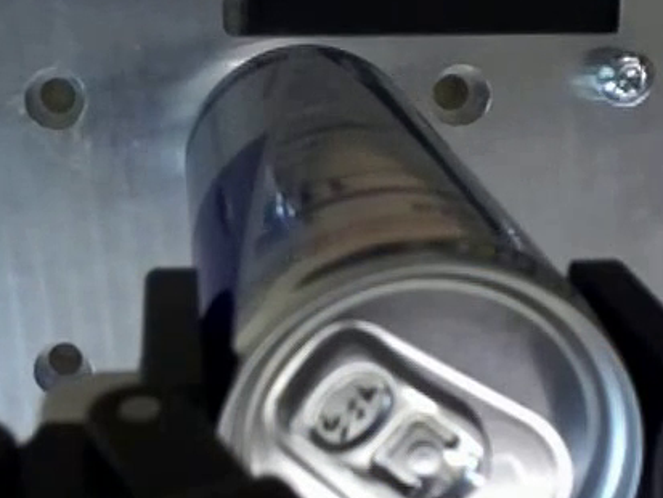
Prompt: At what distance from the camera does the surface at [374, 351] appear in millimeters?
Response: 141

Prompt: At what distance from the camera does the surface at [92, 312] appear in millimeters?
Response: 296

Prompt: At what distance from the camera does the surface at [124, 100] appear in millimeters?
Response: 283

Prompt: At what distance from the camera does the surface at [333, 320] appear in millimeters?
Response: 139

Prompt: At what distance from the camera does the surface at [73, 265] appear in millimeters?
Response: 292

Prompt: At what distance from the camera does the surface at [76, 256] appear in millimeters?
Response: 291

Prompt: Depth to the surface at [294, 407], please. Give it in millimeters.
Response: 141

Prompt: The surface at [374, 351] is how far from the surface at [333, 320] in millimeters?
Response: 6

